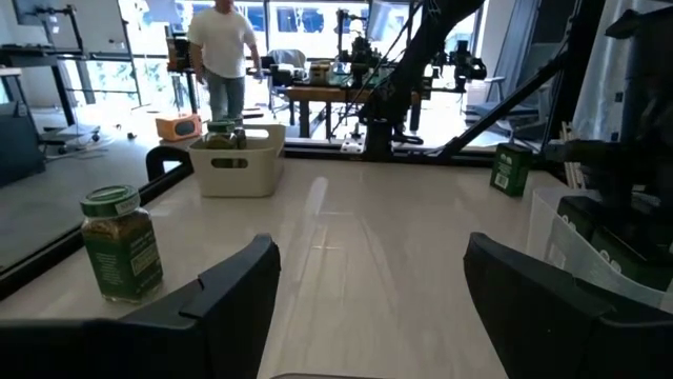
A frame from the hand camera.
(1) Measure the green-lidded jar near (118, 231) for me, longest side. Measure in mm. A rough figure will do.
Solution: 114 millimetres.
